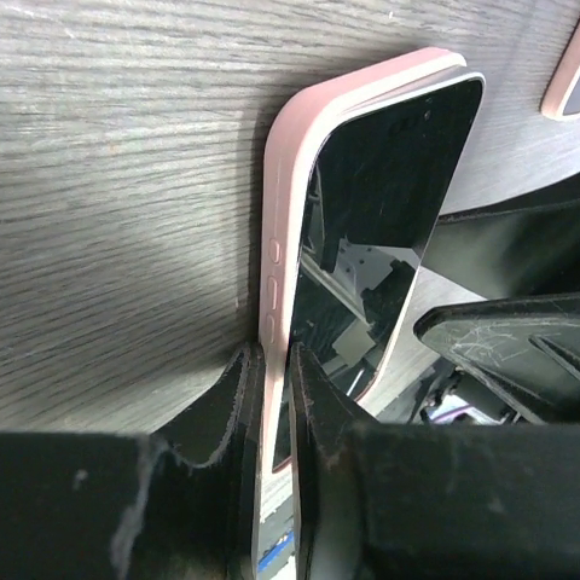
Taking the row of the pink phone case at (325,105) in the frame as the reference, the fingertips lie below it.
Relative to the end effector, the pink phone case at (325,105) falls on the right.
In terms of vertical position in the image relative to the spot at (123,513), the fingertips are further up.
